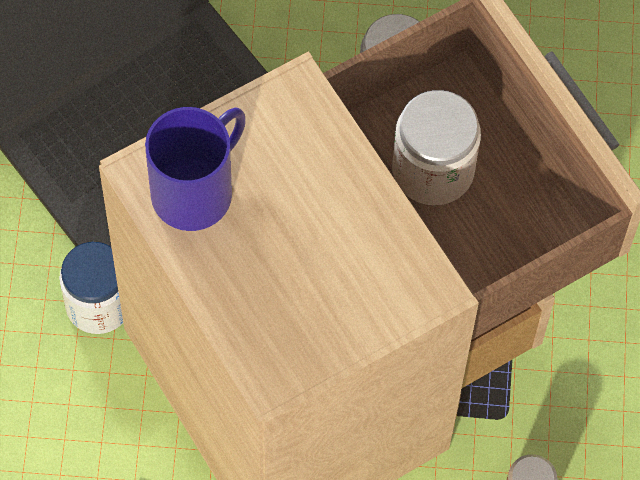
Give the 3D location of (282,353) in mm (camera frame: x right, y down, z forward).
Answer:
(-36, 109, 2337)

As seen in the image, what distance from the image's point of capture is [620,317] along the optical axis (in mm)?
2835

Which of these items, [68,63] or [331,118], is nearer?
[331,118]

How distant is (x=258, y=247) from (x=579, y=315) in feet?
1.93

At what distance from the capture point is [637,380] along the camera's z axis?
110.38 inches

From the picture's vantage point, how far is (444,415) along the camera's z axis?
2635 mm

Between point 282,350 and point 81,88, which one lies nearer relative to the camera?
point 282,350

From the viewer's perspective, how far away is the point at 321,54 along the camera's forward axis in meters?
2.97

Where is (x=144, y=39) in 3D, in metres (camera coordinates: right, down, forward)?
(-0.213, -0.244, 2.953)

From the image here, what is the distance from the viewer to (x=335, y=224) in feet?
7.85

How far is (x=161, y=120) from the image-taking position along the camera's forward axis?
2314 mm

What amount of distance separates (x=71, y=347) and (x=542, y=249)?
1.957ft

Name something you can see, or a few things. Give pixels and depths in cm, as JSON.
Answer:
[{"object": "jar", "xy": [91, 288], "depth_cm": 272.5}]

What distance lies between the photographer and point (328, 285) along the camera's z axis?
7.762ft

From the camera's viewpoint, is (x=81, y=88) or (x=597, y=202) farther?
(x=81, y=88)

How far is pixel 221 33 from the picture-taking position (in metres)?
2.96

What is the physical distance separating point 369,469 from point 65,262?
1.370ft

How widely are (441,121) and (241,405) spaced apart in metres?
0.37
